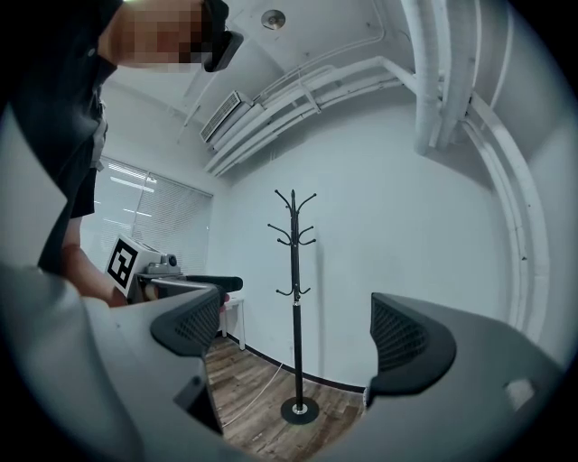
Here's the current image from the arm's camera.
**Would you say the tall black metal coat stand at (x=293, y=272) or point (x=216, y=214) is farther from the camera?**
Point (x=216, y=214), I'd say.

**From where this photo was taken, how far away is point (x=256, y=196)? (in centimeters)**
Close to 191.5 cm.

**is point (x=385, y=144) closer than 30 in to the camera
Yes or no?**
No

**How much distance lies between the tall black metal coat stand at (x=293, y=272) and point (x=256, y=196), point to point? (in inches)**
Just about 55.5 in.

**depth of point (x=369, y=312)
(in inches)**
It's 32.2 in away.

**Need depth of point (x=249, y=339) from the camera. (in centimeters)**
I'd estimate 137.6 cm.

